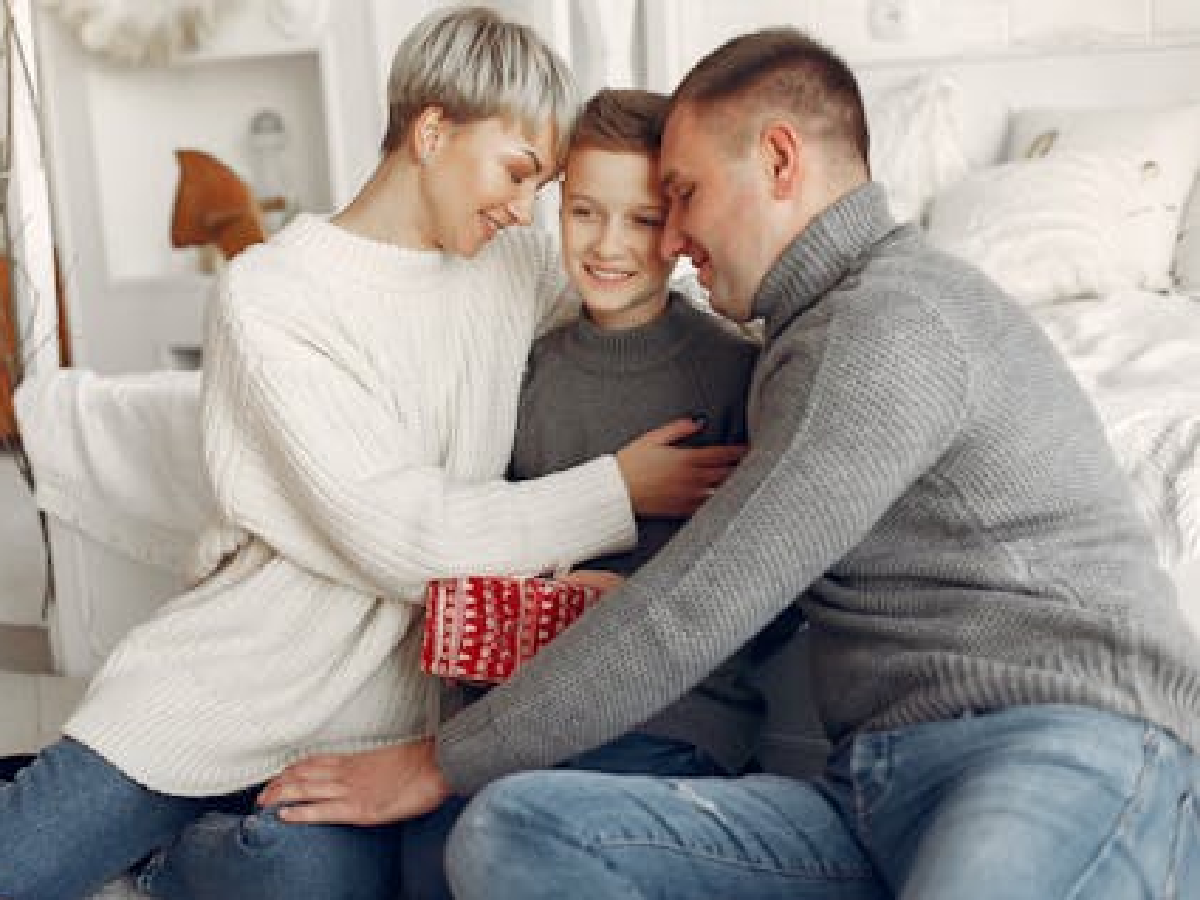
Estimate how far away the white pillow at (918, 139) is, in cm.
299.8
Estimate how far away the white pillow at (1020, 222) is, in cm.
261.3
